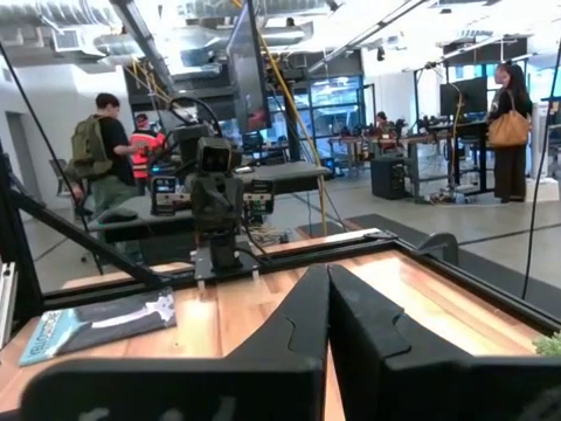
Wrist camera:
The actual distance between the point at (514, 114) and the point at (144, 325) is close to 13.7 feet.
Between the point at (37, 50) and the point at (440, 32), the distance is 16.6 feet.
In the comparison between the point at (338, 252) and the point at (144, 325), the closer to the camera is the point at (144, 325).
